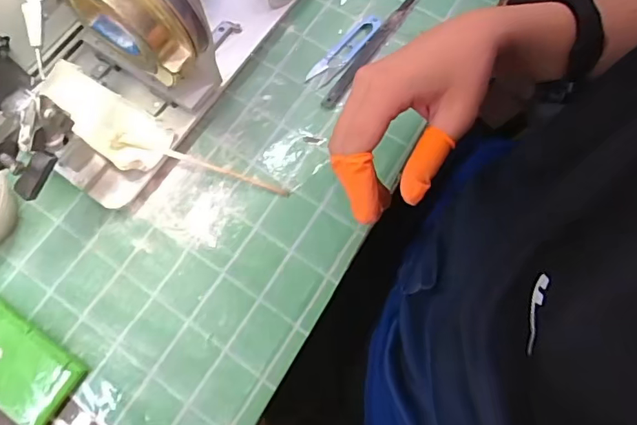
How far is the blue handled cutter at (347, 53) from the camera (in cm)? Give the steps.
Opposite edges: (375, 16), (309, 82)
Real span across the line of sight ~ 9.5 cm
Apparent span = sqrt((375 - 309)**2 + (82 - 16)**2) = 93 px
Focal length ~ 500 px
Distance from the camera = focal length * real span / apparent span = 500 * 9.5 / 93 = 51.1 cm
